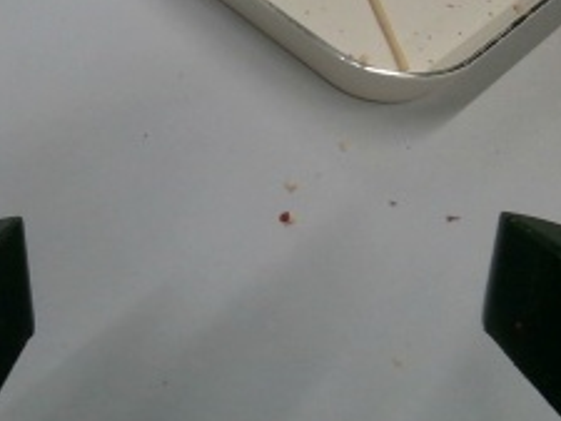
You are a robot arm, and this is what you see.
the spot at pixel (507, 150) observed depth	18 cm
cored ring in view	no
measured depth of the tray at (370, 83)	17 cm
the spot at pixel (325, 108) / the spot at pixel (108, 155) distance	7 cm
